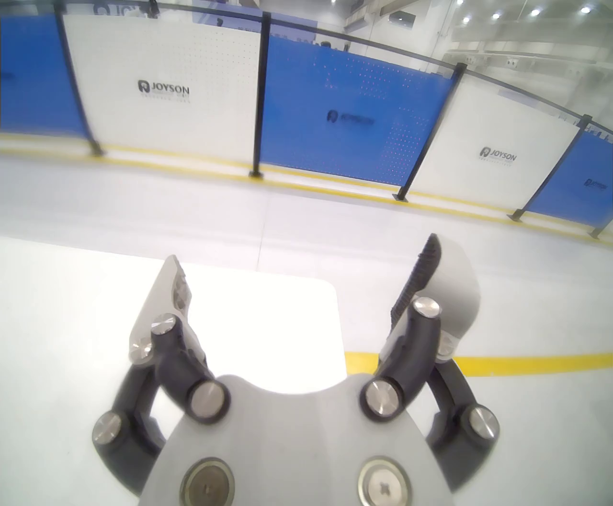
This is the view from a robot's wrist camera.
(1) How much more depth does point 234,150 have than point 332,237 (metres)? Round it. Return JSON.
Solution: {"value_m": 0.4}
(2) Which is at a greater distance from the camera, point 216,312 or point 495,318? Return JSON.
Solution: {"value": "point 495,318"}
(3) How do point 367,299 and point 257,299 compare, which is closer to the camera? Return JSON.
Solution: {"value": "point 257,299"}
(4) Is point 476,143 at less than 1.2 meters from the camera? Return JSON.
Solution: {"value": false}
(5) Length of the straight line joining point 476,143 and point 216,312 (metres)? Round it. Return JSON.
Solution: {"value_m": 2.5}
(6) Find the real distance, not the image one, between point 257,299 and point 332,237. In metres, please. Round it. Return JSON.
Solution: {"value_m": 1.2}
